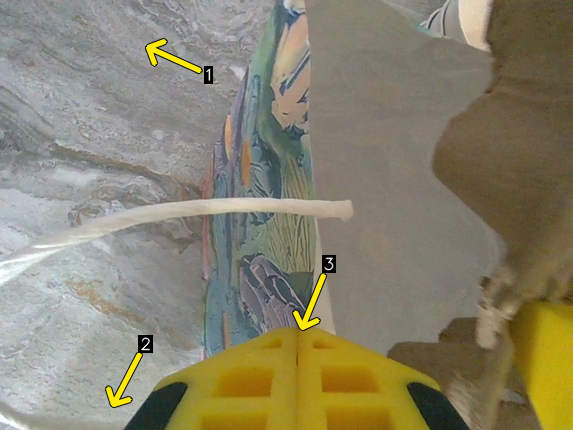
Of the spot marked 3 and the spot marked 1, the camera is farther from the spot marked 1.
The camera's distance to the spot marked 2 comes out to 29.5 cm.
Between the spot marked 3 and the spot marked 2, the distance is 28.9 cm.
